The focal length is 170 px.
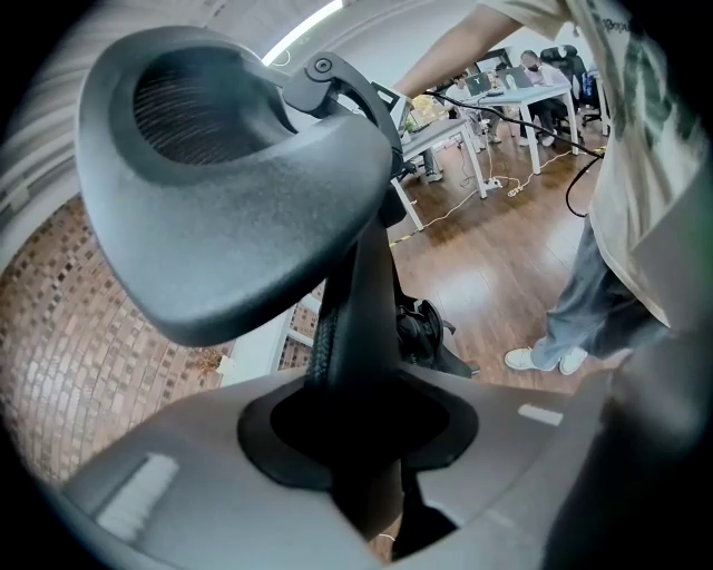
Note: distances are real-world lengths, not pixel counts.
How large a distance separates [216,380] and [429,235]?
6.487 ft

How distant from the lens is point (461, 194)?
1486 mm

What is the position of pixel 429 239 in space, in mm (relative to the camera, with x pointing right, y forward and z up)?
(664, 1451, 378)

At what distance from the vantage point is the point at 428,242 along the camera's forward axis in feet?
4.737

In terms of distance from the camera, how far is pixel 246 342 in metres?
0.843

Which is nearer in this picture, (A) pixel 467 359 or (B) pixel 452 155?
(A) pixel 467 359

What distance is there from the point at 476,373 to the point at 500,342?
0.212m

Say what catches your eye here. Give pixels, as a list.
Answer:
- dark post [362, 324]

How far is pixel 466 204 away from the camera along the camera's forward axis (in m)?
1.371

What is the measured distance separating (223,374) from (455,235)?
6.404 ft

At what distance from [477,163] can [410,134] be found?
797 mm

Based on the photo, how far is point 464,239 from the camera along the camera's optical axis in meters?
1.197

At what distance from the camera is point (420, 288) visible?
1241 millimetres

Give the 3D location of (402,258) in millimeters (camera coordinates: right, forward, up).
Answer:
(428, 1542, 209)

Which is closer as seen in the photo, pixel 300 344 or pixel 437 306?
pixel 437 306

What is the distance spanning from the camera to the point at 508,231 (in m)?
0.962

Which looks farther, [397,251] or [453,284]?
[397,251]

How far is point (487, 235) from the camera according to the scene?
1.072 m
